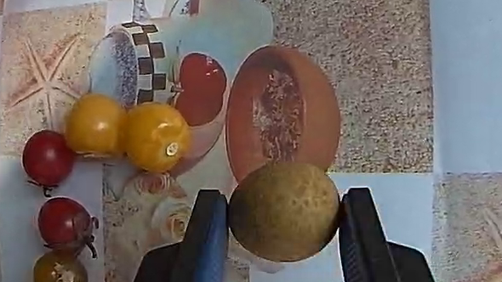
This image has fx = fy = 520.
### Dragging the yellow tomato at (154, 130) to the right in the image: toward the centre or away from the centre?
toward the centre

### Which way would a fan aimed from the yellow tomato at (154, 130) at the brown fruit at (282, 210) push the air, right or left as seen by the camera?
right

